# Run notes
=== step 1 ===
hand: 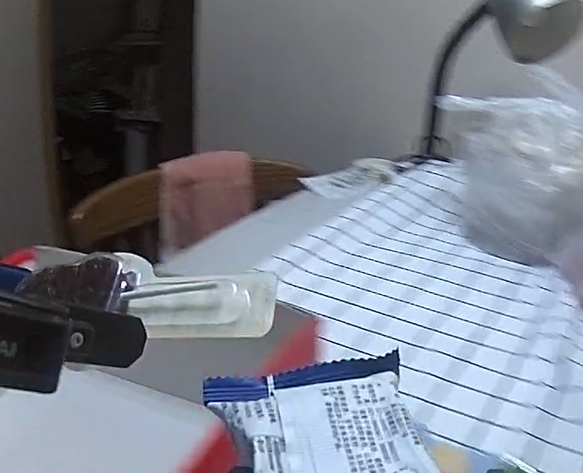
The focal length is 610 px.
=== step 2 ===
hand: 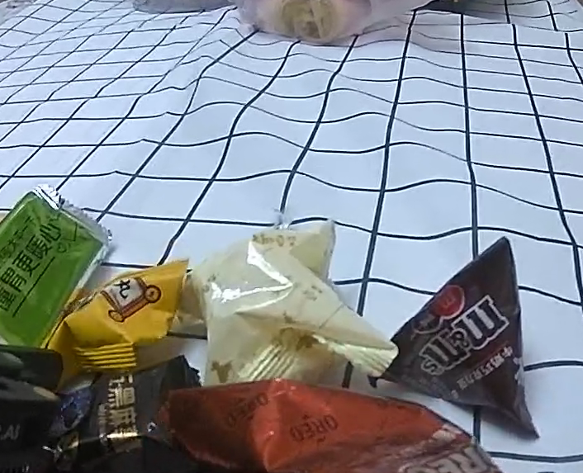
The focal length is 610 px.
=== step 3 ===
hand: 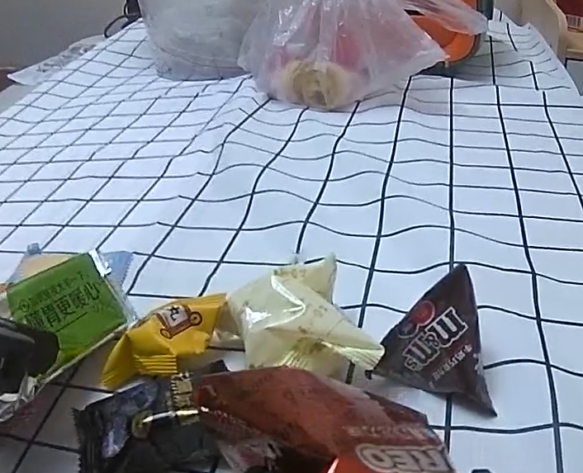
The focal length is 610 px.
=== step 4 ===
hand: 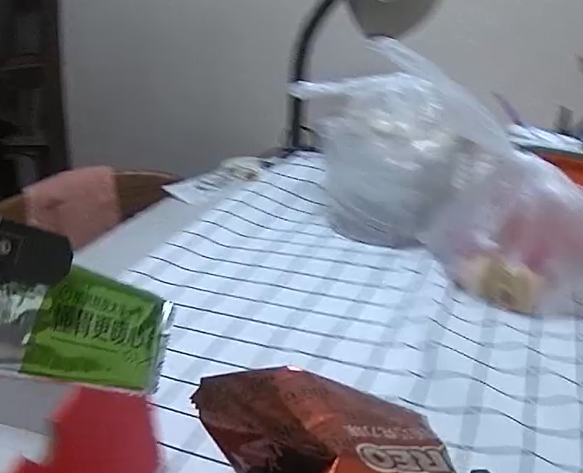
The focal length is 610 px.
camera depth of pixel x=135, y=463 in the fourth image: 36.7 centimetres.
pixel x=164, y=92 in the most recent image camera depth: 126.5 centimetres.
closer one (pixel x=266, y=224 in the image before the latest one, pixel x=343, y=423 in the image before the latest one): Pixel x=343, y=423 in the image before the latest one.
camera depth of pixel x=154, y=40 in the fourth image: 123.4 centimetres.
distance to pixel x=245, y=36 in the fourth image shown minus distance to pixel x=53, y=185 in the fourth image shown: 21.4 centimetres.
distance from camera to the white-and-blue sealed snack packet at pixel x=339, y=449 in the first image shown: 14.2 centimetres.
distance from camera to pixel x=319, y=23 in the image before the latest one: 57.0 centimetres.
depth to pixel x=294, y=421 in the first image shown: 15.1 centimetres.
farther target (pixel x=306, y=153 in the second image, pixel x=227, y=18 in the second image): Pixel x=227, y=18 in the second image.
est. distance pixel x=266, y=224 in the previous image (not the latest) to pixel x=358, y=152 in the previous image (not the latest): 12.5 centimetres.
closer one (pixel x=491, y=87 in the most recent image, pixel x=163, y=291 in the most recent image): Pixel x=163, y=291 in the most recent image.
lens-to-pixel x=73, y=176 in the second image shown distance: 35.5 centimetres.
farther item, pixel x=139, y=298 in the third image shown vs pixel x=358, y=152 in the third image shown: Pixel x=358, y=152 in the third image shown.
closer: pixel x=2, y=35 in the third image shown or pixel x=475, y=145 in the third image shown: Pixel x=475, y=145 in the third image shown.
